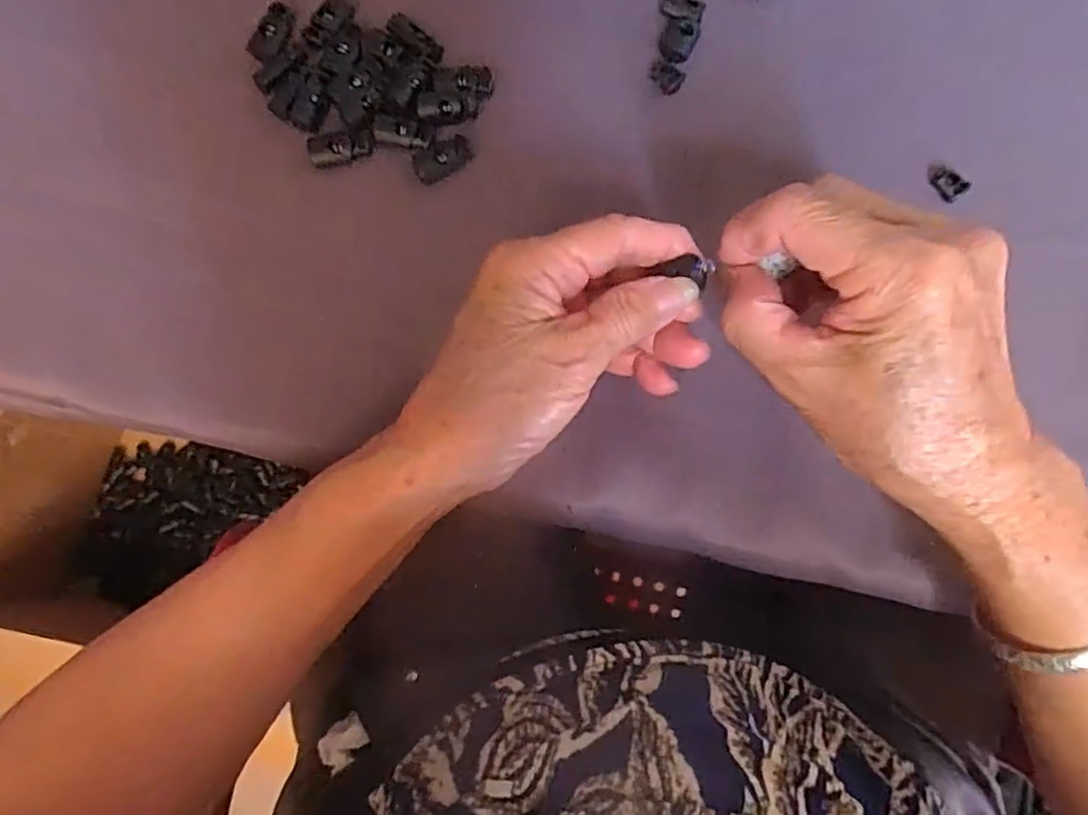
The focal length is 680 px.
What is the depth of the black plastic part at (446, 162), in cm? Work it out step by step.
Edges: (414, 173), (470, 141)
True size ≈ 3.0 cm
Apparent size = √((470 - 414)² + (173 - 141)²) = 64 px
Distance from the camera = focal length · true size / apparent size = 680 · 3.0 / 64 = 31.9 cm
